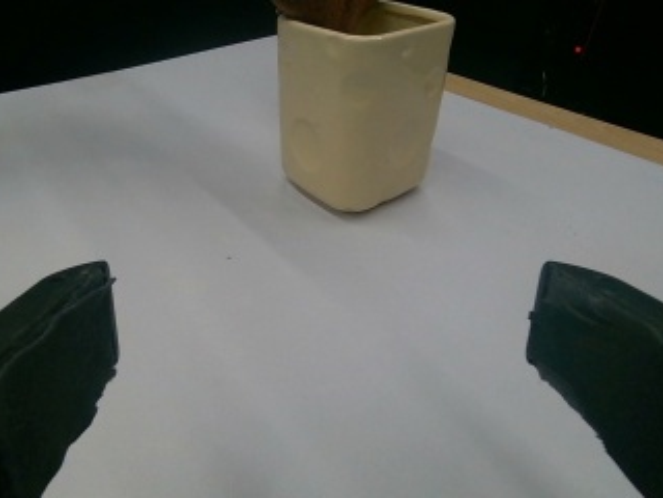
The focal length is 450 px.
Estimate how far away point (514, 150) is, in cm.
35.5
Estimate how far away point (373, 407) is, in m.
0.185
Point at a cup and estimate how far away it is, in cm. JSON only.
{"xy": [361, 79], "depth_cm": 23.2}
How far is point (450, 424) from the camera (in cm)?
17.8
